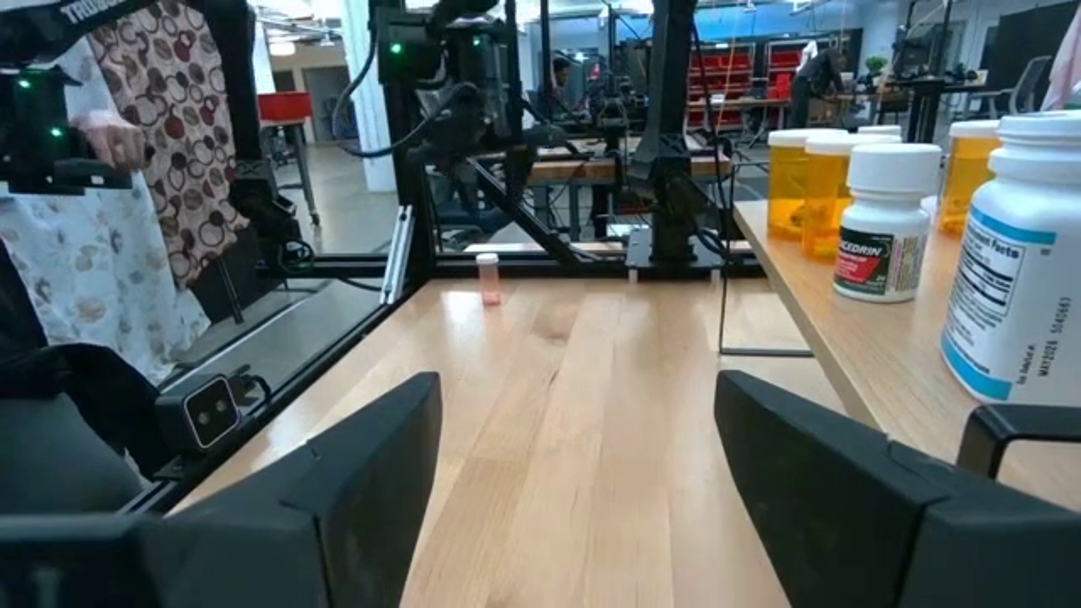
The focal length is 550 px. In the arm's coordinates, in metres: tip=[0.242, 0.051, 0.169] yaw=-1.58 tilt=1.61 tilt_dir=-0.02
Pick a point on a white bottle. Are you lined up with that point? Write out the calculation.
White bottle: pixel (890, 168)
Going straight down, the gripper lands: below the picture
Offset right in the picture ≈ 0.138 m
Offset up in the picture ≈ 0.137 m
Picture right, in the arm's axes = (cos(yaw), sin(yaw)) = (cos(-1.58), sin(-1.58)) = (-0.009, -1.000)
Picture up, in the arm's axes = (-sin(yaw), cos(yaw)) = (1.000, -0.009)
Move = offset right · picture right + offset up · picture up = 0.138 · (-0.009, -1.000) + 0.137 · (1.000, -0.009) = (0.136, -0.139) m
Goal = tip + move = (0.242, 0.051) + (0.136, -0.139) = (0.378, -0.088) m
Length of the move = √(0.136² + (-0.139)²) = 0.194 m
Lined up (within 0.02 m)? 0.194 ≥ 0.02, so no
